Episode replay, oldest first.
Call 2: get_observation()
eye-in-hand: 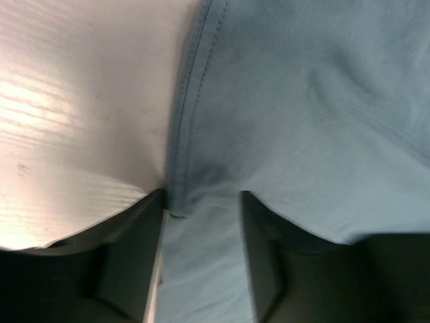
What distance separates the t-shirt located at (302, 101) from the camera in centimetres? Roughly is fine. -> Roughly 14 centimetres from the viewpoint.
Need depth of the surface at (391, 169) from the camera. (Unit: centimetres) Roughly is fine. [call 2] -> The camera is 19 centimetres from the surface at (391, 169).
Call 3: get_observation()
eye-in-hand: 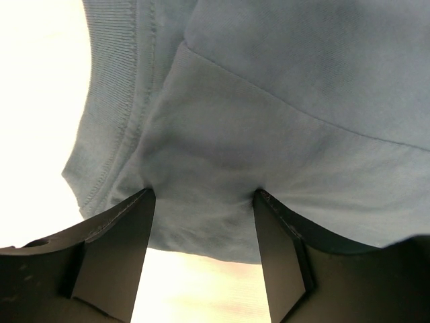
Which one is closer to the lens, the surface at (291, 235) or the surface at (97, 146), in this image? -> The nearer one is the surface at (291, 235).
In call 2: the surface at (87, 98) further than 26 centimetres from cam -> no
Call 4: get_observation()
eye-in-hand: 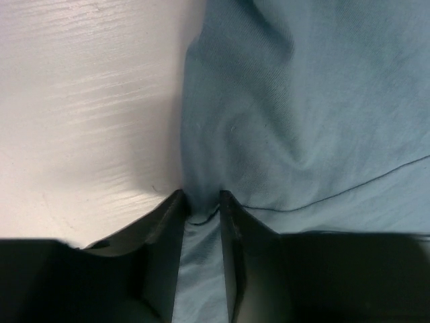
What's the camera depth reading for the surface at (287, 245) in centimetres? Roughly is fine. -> It's about 3 centimetres away.
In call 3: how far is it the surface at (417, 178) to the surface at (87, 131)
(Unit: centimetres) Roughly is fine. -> Roughly 17 centimetres.
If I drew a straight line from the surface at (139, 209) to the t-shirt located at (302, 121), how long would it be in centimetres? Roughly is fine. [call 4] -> About 10 centimetres, straight-line.
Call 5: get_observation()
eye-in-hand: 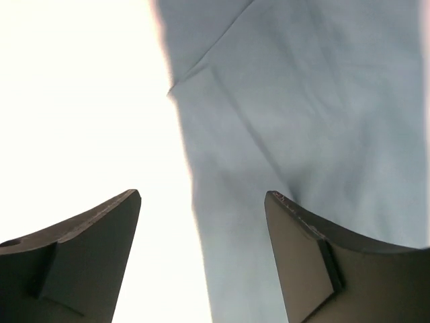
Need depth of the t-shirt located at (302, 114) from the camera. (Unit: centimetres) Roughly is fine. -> Its depth is about 27 centimetres.
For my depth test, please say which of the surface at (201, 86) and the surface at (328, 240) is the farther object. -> Probably the surface at (201, 86).
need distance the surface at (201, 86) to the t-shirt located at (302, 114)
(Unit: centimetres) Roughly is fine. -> That's roughly 11 centimetres.
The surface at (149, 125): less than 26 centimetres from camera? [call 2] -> yes
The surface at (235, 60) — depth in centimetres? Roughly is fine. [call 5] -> About 26 centimetres from the camera.
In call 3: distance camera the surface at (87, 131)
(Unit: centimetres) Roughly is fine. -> Somewhere near 13 centimetres.
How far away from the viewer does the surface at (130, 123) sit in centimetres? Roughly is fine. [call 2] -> 12 centimetres, roughly.
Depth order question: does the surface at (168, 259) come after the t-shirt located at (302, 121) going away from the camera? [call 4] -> no
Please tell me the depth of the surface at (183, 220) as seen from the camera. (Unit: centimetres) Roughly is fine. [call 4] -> About 14 centimetres.
